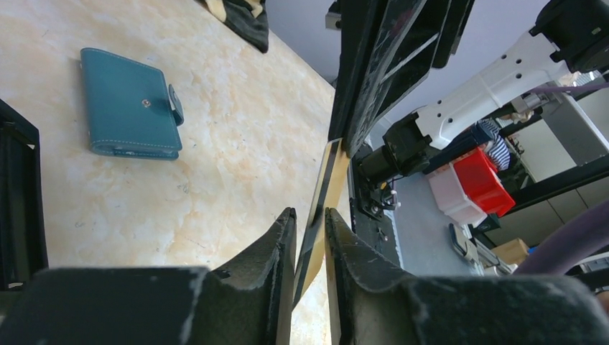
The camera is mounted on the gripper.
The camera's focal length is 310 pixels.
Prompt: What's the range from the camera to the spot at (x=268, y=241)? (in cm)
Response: 9.9 centimeters

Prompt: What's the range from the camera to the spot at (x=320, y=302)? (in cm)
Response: 36.4 centimeters

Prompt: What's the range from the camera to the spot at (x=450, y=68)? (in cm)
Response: 78.6 centimeters

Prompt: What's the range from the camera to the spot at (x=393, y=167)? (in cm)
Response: 55.4 centimeters

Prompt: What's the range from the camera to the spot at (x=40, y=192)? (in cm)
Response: 19.1 centimeters

